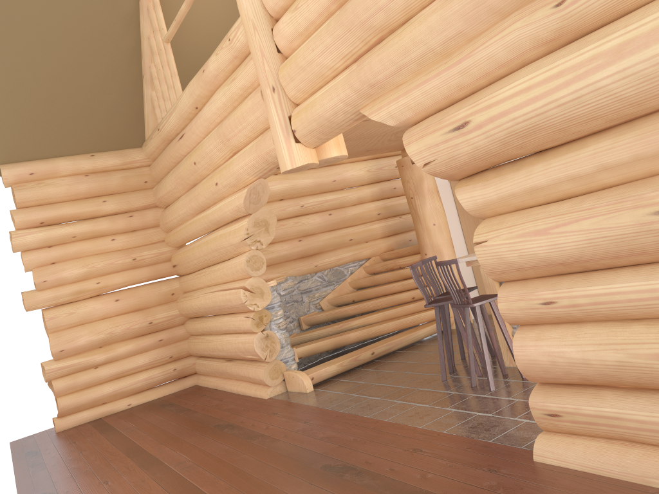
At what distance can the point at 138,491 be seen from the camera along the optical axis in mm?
5217

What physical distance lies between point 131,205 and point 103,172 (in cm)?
74

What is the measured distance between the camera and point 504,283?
12.9 ft

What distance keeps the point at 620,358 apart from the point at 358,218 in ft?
23.8

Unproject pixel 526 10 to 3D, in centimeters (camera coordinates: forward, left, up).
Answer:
(331, -114, 137)

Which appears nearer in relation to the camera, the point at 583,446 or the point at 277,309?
the point at 583,446

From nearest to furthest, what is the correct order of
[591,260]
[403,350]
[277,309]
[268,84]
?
[591,260], [268,84], [277,309], [403,350]

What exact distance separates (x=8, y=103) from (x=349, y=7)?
664cm

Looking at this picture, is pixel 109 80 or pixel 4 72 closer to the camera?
pixel 4 72

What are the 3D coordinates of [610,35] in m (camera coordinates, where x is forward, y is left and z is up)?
(2.88, -1.42, 1.07)

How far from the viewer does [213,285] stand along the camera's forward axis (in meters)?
8.99

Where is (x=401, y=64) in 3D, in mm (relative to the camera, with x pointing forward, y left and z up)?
(4215, -535, 1347)

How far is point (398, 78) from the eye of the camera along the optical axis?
433 centimetres

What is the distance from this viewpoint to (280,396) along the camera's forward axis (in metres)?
7.58

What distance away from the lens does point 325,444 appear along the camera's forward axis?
5160 mm

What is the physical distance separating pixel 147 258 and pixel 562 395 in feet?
26.2

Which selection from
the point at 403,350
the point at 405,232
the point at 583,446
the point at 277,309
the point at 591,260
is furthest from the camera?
the point at 405,232

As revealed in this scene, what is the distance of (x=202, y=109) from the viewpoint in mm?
7736

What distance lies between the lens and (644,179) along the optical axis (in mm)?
3026

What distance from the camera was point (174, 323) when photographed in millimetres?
10184

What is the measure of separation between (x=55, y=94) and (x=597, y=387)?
348 inches

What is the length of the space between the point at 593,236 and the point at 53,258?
8.61m

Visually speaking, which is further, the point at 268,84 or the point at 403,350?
the point at 403,350
